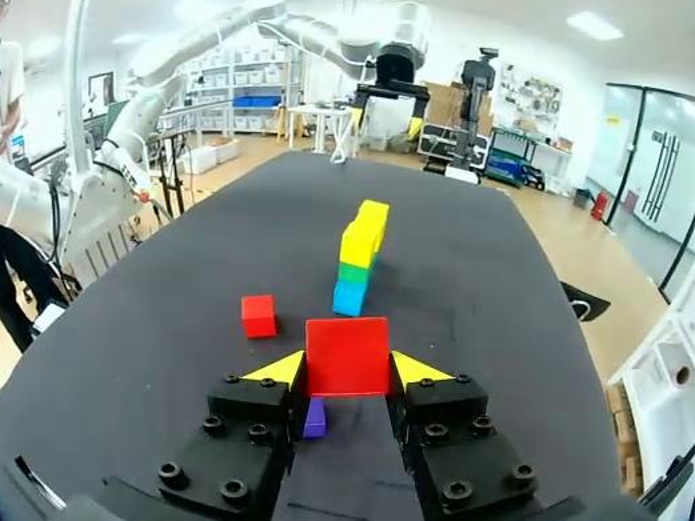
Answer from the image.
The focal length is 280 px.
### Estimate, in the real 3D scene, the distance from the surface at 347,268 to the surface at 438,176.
58.0 cm

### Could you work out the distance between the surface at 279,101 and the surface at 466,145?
313.1 cm

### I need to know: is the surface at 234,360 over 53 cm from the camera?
nope

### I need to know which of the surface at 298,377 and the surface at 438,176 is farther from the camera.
the surface at 438,176

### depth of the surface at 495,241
46.7 cm

